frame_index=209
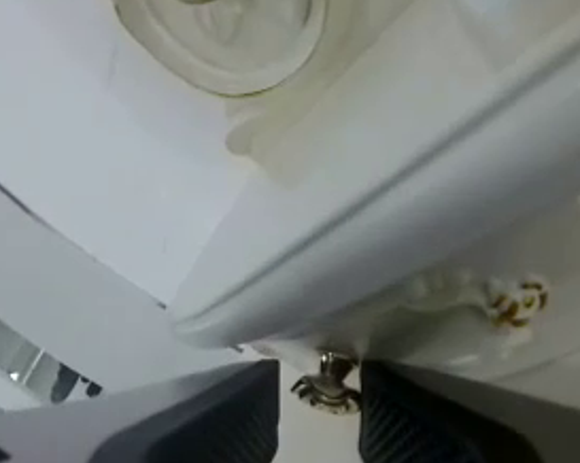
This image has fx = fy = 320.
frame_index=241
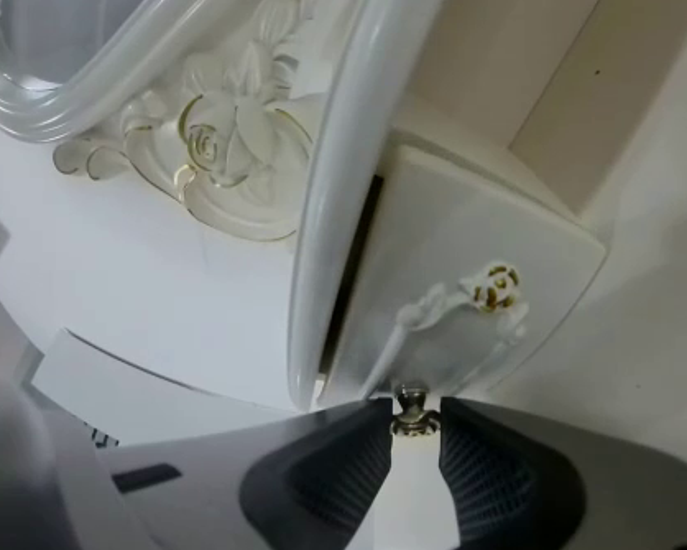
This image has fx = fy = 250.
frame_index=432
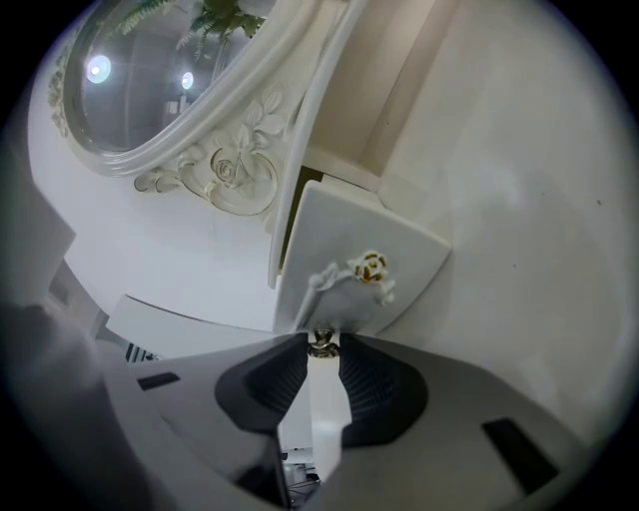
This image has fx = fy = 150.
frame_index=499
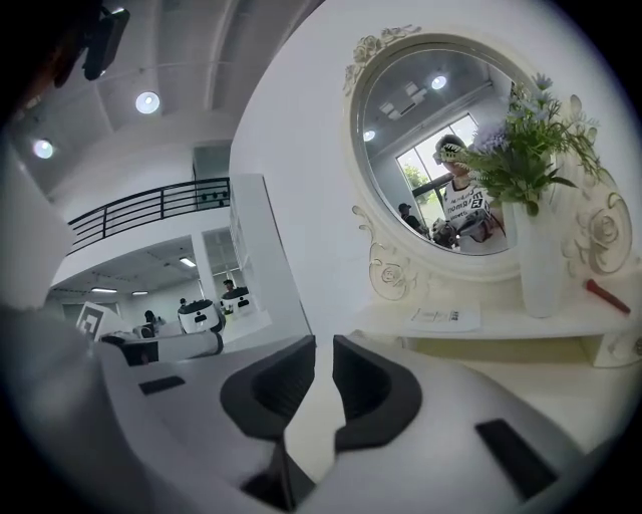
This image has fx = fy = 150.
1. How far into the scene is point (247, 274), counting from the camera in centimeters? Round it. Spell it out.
one hundred fifty-three centimetres
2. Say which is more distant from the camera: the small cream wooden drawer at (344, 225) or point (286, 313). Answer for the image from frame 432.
point (286, 313)
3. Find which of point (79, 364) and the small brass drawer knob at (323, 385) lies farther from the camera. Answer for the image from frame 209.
point (79, 364)
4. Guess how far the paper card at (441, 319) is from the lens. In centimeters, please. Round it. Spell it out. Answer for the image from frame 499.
twenty-seven centimetres
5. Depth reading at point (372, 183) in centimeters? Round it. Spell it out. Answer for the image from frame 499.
thirty-eight centimetres
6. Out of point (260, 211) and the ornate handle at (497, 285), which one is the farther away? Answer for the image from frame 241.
point (260, 211)
